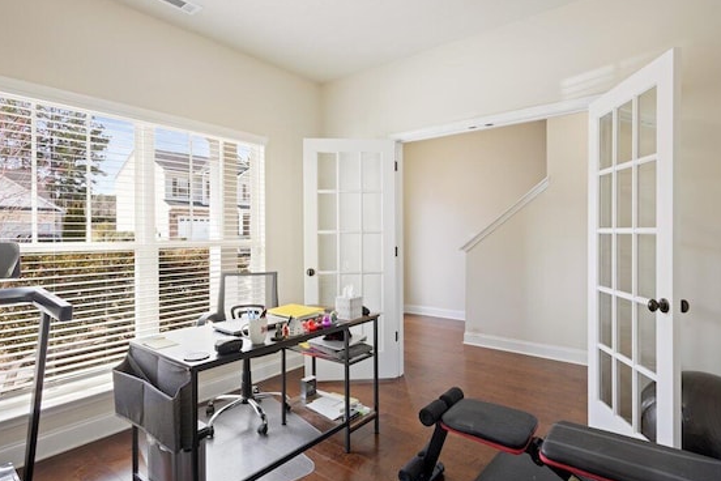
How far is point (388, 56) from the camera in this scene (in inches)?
135

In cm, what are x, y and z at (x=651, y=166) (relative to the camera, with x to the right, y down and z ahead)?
(153, -39, 196)

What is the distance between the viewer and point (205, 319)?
8.96 feet

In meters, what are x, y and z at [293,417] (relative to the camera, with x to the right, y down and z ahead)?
(-0.46, 1.23, 2.72)

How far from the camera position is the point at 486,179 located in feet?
18.4

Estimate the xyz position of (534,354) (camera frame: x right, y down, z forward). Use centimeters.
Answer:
(191, 125, 411)

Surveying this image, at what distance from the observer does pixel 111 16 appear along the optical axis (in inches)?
104

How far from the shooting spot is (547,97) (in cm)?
267

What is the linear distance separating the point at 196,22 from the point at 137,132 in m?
0.92

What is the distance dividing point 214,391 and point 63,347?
1.10m

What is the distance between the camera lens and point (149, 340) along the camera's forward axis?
1970 mm

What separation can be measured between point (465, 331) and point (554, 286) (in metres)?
1.22

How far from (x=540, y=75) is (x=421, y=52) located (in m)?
1.07

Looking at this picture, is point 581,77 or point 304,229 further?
point 304,229

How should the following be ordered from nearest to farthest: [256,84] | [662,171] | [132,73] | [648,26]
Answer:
[662,171] < [648,26] < [132,73] < [256,84]

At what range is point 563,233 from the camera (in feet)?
13.0

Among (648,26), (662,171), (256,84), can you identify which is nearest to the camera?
(662,171)

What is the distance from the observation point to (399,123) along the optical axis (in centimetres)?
351

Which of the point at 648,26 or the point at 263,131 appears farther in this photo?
the point at 263,131

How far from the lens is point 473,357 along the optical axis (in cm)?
410

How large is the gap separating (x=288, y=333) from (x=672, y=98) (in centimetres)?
217

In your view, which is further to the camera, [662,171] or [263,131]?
[263,131]

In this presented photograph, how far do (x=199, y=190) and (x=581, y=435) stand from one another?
2.99 m
